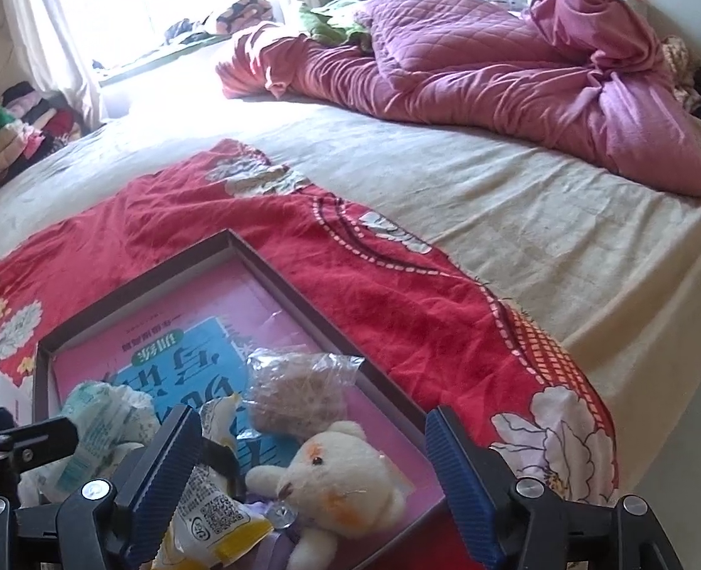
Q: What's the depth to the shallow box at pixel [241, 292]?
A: I'd say 0.325 metres.
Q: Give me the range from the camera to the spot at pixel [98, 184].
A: Depth: 0.715 metres.
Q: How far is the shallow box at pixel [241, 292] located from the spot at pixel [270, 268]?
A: 0.045 metres
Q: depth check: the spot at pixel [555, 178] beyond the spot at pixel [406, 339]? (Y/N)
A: Y
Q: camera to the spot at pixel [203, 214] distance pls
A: The spot at pixel [203, 214] sits about 0.426 metres away.
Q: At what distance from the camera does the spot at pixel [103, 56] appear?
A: 2.339 metres.
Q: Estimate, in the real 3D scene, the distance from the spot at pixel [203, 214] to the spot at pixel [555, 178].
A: Estimated: 0.421 metres.
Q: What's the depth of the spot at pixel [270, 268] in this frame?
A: Roughly 0.299 metres from the viewpoint.
